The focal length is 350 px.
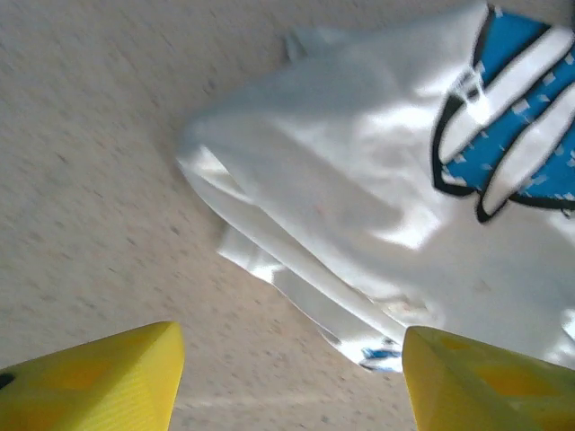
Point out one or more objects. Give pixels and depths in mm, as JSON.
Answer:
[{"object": "t-shirt", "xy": [359, 206], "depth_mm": 181}]

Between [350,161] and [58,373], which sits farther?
[350,161]

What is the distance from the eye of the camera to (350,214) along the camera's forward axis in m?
0.180

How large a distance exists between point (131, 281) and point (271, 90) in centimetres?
14.4

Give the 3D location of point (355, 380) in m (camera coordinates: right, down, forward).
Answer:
(0.052, 0.126, 0.265)

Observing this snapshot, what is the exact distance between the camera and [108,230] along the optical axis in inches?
8.52

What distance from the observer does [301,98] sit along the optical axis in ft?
0.581

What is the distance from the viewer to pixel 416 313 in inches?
7.47

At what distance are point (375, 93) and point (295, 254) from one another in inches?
3.63

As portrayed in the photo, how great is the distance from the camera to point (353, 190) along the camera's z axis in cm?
18.0

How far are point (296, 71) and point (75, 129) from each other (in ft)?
0.461

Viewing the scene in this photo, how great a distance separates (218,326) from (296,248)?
0.089 meters

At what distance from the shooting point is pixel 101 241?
0.704 feet

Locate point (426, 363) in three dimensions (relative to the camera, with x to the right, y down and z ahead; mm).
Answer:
(32, 34, 79)

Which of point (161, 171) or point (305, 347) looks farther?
point (305, 347)

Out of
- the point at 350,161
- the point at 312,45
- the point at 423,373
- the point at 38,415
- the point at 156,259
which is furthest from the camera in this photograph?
the point at 312,45

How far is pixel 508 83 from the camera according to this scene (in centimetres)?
19.2

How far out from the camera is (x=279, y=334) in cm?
24.8
